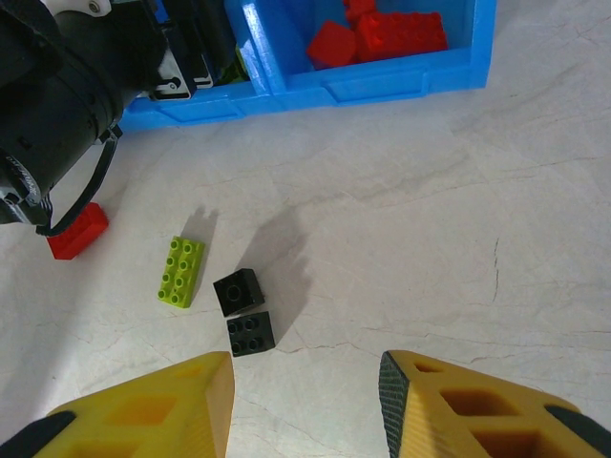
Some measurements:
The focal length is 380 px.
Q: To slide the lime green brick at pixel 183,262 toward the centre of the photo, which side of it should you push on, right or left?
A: left
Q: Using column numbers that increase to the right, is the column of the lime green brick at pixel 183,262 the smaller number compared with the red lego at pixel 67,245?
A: no
